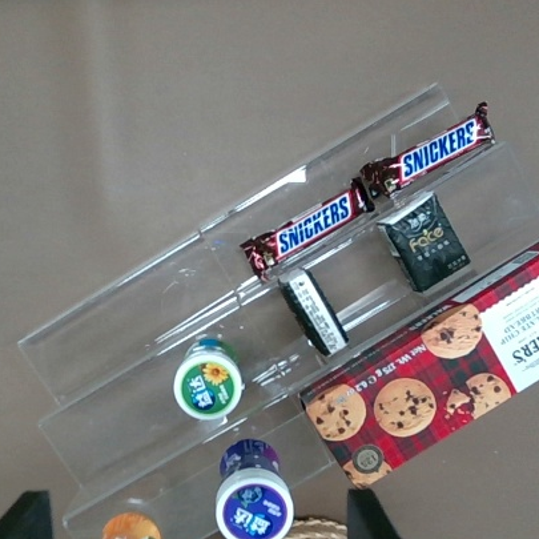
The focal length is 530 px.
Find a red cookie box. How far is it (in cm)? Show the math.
Pixel: (463, 359)
Endpoints: (431, 311), (492, 409)
Size in pixels = sqrt((492 - 431)^2 + (409 - 311)^2) = 115 px
Real size ≈ 8.8 cm
Distance = focal length * real size / size in pixels = 530 * 8.8 / 115 = 40.6 cm
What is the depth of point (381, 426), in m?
0.412
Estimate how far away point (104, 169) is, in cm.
55.5
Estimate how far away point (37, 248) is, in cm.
56.3
